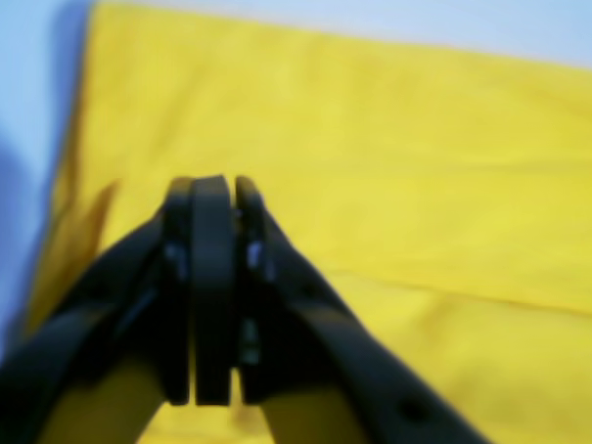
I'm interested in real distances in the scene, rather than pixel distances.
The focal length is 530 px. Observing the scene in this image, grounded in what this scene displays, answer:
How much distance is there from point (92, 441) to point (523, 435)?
0.562 feet

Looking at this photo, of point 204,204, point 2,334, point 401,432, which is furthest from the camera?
point 2,334

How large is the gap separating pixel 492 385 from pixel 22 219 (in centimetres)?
17.3

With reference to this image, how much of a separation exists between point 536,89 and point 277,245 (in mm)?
155

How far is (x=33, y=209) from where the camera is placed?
0.560ft

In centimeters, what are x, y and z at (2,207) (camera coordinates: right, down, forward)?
(-10.0, -0.5, 16.9)

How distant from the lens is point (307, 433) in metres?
0.081

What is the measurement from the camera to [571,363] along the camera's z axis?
0.670 feet

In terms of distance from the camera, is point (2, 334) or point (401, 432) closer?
point (401, 432)

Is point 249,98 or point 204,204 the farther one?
point 249,98

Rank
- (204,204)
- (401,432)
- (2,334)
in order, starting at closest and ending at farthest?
(401,432) → (204,204) → (2,334)

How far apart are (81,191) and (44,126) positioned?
27 millimetres

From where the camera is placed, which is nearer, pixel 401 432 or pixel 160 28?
pixel 401 432

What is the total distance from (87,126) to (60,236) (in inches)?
1.56

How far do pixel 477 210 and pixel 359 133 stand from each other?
50mm

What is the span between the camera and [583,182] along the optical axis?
0.210 m

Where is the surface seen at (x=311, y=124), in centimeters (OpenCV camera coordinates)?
(0.5, -3.5, 19.4)

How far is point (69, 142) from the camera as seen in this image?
17.6cm

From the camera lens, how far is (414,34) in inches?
8.05

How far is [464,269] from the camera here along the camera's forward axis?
201mm

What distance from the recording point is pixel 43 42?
0.583ft

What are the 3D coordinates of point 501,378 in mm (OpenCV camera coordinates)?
(70, 55, 200)

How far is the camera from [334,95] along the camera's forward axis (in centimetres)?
19.6
